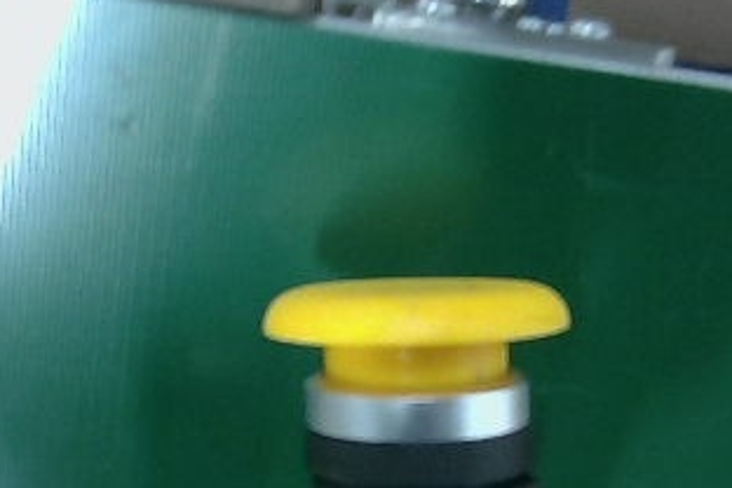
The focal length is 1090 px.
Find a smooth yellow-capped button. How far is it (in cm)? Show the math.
Location: (397, 334)
Endpoints: (266, 334), (552, 334)
Size in pixels = 552 - 266 = 286 px
Real size ~ 3.6 cm
Depth = focal length * real size / size in pixels = 1090 * 3.6 / 286 = 13.7 cm
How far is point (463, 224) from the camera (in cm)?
16.8
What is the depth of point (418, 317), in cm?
13.0
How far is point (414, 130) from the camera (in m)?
0.164
